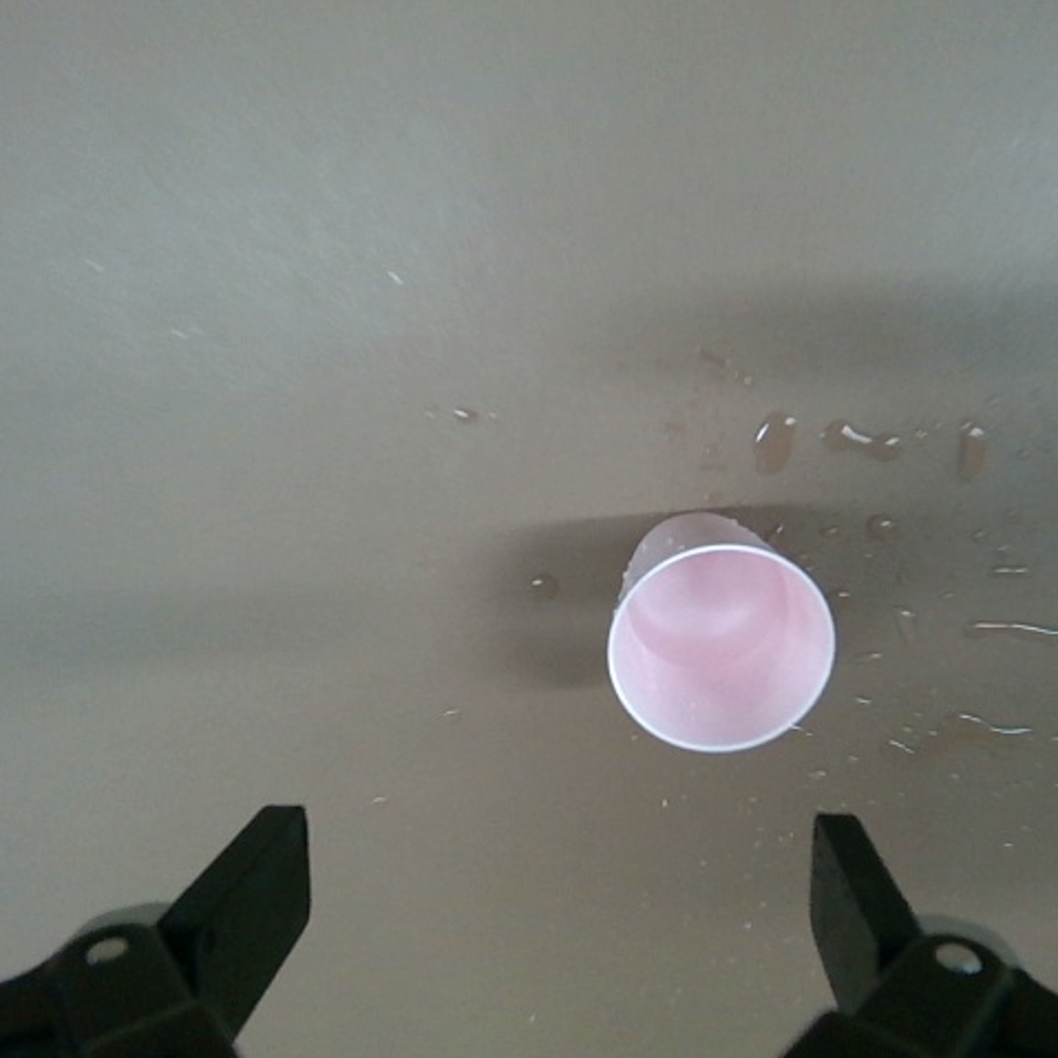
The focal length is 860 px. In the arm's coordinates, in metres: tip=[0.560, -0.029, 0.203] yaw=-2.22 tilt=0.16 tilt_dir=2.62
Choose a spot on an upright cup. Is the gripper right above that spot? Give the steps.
Upright cup: pixel (721, 635)
Spot straight below the gripper: (581, 562)
Gap right in the image ≈ 0.058 m
Gap up in the image ≈ -0.032 m
Image right, in the arm's axes = (cos(yaw), sin(yaw)) = (cos(-2.22), sin(-2.22)) = (-0.605, -0.797)
Image up, in the arm's axes = (-sin(yaw), cos(yaw)) = (0.797, -0.605)
Move = gap right · image right + gap up · image up = 0.058 · (-0.605, -0.797) + (-0.032) · (0.797, -0.605) = (-0.061, -0.027) m
Target = tip + move = (0.560, -0.029) + (-0.061, -0.027) = (0.499, -0.056) m
Distance to move = √((-0.061)² + (-0.027)²) = 0.067 m
Lined up (within 0.02 m)? 0.067 ≥ 0.02, so no
